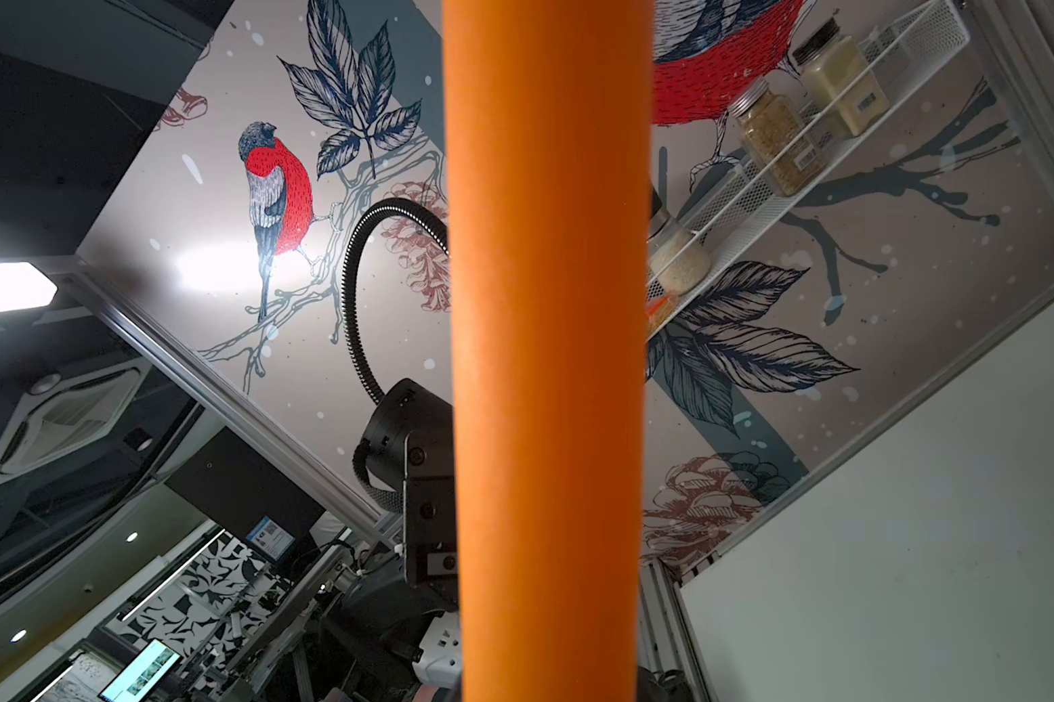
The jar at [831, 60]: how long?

Best guess, 4.1 inches.

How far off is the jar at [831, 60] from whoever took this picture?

About 18.3 inches.

